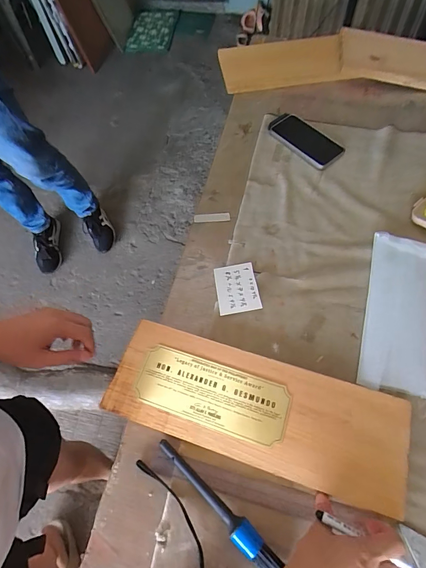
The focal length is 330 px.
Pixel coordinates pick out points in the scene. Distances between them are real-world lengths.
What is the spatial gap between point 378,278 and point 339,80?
0.57 meters

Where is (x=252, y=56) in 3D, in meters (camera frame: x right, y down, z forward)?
(0.103, -0.591, 0.852)

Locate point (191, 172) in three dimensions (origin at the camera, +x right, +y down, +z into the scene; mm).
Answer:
(-107, -561, 1653)

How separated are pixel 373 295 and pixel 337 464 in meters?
0.27

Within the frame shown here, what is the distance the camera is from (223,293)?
1.857ft

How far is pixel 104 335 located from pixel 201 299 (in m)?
0.90

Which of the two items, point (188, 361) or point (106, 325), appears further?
point (106, 325)

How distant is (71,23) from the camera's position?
1876 millimetres

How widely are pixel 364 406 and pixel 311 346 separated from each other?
0.364 ft

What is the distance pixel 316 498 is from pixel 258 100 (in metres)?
0.80

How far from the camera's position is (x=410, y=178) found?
2.175 feet

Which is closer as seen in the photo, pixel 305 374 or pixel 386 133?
pixel 305 374

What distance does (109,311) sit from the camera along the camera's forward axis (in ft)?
4.56

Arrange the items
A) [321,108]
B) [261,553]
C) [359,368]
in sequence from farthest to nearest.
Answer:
1. [321,108]
2. [359,368]
3. [261,553]

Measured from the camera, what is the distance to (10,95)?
0.92 m

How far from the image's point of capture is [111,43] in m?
2.03

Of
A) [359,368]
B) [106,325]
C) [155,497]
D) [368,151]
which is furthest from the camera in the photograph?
[106,325]

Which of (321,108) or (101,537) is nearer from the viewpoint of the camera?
(101,537)

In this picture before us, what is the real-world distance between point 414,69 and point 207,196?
1.972 ft

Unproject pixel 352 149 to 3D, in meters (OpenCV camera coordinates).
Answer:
(0.297, -0.286, 0.699)

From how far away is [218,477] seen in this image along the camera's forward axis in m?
0.45

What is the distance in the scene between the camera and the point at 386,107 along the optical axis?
798mm

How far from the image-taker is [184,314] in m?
0.56
